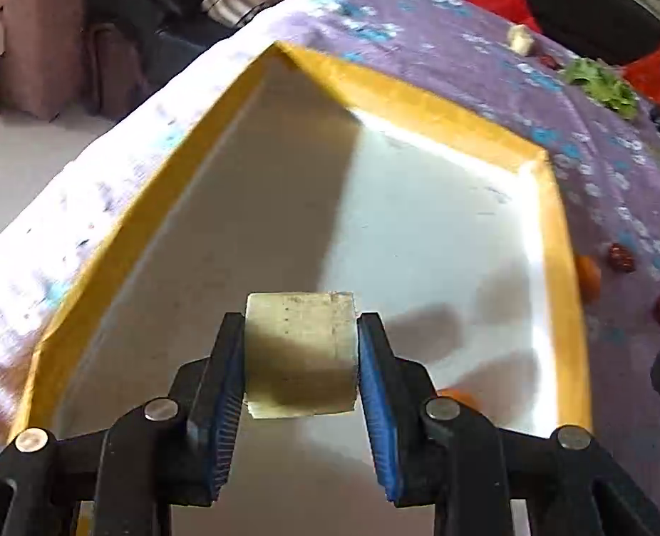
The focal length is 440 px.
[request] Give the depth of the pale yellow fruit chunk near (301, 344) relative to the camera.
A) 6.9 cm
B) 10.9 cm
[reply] B
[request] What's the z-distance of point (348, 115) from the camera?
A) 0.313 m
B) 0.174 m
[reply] A
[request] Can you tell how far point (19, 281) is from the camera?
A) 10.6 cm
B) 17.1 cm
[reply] B
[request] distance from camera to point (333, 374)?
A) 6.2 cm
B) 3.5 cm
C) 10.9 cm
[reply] C
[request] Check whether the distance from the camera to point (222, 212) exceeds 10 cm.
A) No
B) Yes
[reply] B
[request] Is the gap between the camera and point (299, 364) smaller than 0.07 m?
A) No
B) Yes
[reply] A
